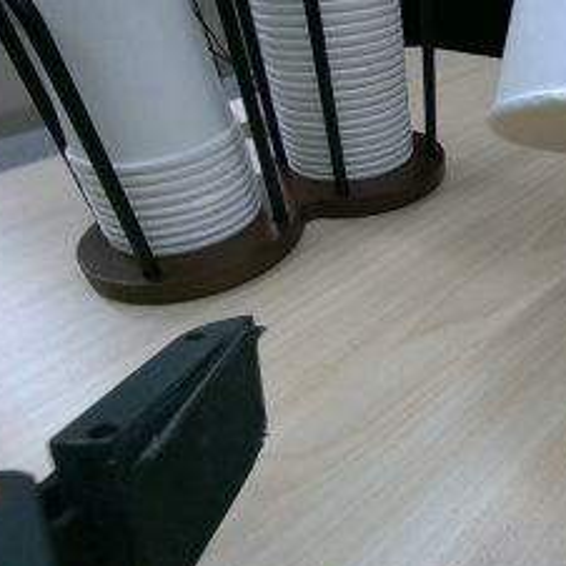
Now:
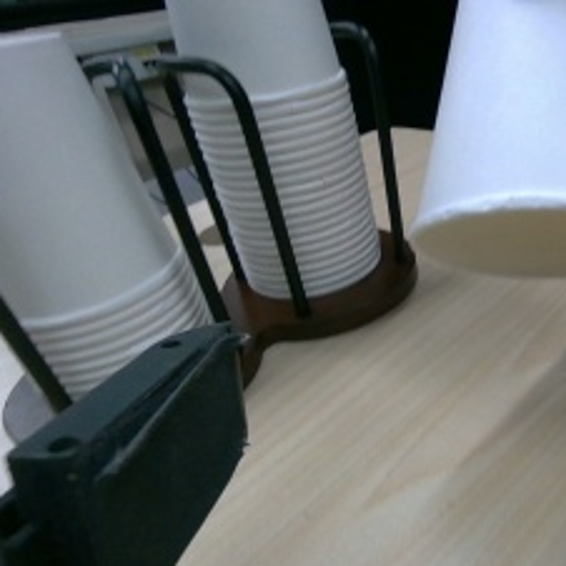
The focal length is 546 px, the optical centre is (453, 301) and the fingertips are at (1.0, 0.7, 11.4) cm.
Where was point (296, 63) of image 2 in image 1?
out of view
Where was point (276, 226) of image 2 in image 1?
[326, 108]
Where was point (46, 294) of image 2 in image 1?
[127, 141]
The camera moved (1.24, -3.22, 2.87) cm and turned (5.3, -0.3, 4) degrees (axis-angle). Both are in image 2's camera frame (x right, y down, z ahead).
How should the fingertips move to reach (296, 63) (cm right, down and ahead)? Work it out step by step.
Match in image 1: out of view, so can't triangulate
Depth ≈ 22.9 cm
Right of the camera = (x − centre x) × depth / focal length = (296 − 453) × 22.9 / 546 = -6.6 cm
Down from the camera = (y − centre y) × depth / focal length = (63 − 301) × 22.9 / 546 = -10.0 cm
Offset = (right, down, depth) − fingertips = (-6.6, -10.0, 22.9) − (1.0, 0.7, 11.4) = (-7.6, -10.7, 11.5) cm
Between the fingers? no
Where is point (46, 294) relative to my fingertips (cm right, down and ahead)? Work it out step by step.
Match in image 1: (127, 141)
Lens distortion: small
Without the rotation = (127, 141) rotated by (-5.3, 0.3, -4) degrees = (129, 217)
Disparity in x = 129 − 46 = 83 px
Pixels from centre = 129 − 453 = -324 px
Depth = (focal length × move right − pixels from centre × move ahead) / disparity = (546 × 1.24 − (-324) × 2.87) / 83 = (677.04 − (-929.88)) / 83 = 1606.92 / 83 = 19.4 cm
Right of the camera ≈ -14.7 cm
Down from the camera ≈ -0.3 cm
Offset = (right, down, depth) − fingertips = (-14.7, -0.3, 19.4) − (1.0, 0.7, 11.4) = (-15.7, -1.0, 8.0) cm
Between the fingers? no
